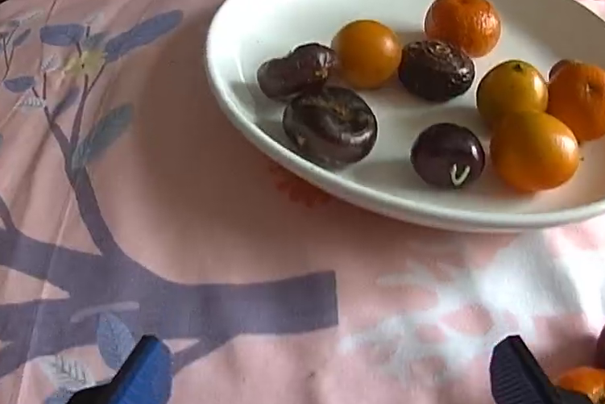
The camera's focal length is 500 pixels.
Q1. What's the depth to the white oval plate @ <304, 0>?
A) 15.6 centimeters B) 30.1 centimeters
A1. B

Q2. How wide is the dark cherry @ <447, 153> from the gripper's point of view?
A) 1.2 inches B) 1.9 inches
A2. A

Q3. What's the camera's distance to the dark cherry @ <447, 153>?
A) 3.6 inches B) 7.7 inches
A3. B

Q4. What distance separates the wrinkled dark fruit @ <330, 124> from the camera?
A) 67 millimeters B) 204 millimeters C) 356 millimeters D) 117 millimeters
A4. B

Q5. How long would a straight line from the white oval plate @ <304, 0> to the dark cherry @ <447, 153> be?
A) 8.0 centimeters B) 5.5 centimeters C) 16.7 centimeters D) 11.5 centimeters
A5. C

